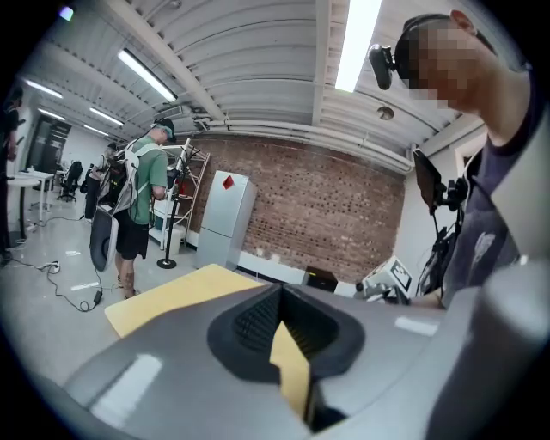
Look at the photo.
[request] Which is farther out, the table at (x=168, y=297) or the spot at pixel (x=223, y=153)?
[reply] the spot at pixel (x=223, y=153)
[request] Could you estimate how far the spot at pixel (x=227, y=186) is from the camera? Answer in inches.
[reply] Roughly 64.9 inches.
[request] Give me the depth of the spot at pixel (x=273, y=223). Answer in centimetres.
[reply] 217.2 centimetres.
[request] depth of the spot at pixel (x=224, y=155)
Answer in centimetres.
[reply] Looks like 234.1 centimetres.
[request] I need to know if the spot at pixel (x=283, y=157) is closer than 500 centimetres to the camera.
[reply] yes
